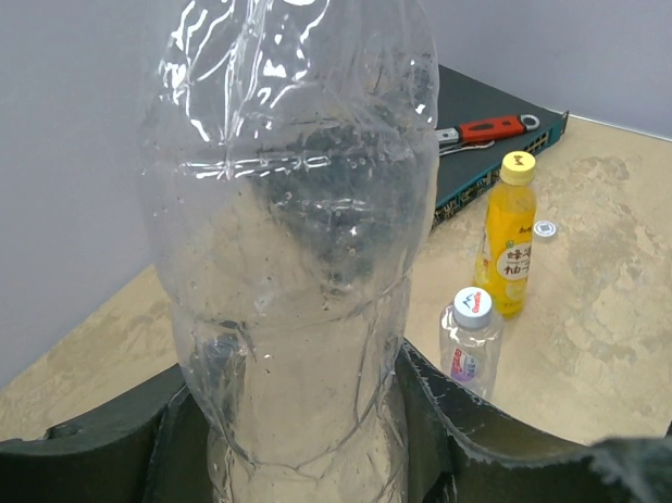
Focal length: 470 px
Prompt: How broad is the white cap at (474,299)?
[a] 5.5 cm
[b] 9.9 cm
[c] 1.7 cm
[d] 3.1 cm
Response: d

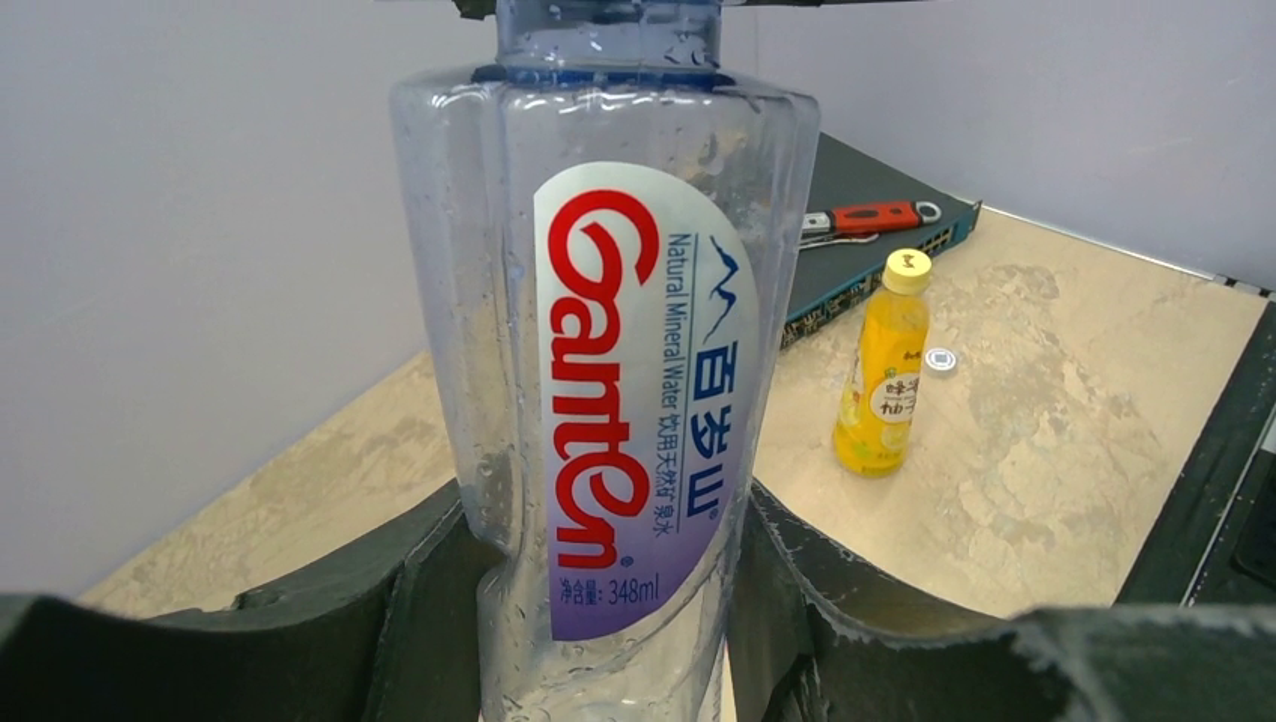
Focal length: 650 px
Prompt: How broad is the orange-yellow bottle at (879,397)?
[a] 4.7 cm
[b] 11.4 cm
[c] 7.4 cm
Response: a

